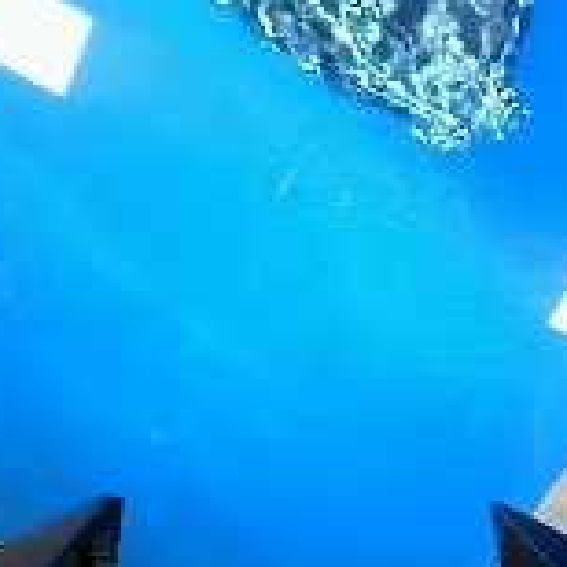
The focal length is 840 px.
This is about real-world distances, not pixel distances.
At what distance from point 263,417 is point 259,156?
0.387ft

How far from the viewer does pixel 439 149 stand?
331mm

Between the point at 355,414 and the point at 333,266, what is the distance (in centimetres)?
7.1

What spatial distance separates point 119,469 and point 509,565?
0.868ft

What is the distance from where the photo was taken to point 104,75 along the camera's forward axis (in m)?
0.321

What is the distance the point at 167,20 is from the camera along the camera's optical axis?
313 millimetres

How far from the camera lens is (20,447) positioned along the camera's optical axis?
38.1 centimetres

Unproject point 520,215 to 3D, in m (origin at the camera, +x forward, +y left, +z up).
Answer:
(0.340, -0.093, 0.027)

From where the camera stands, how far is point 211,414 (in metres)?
0.375

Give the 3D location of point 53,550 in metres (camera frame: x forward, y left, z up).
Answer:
(0.128, 0.036, -0.042)

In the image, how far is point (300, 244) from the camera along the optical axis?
345mm

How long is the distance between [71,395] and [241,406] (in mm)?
76

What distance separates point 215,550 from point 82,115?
0.213 m

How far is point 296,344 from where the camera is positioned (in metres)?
0.362

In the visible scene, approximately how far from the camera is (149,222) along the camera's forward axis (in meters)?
0.342

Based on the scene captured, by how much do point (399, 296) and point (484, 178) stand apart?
58 millimetres

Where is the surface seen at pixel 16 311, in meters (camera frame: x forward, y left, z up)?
(0.356, 0.114, -0.012)

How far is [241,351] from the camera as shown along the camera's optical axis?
1.191 feet
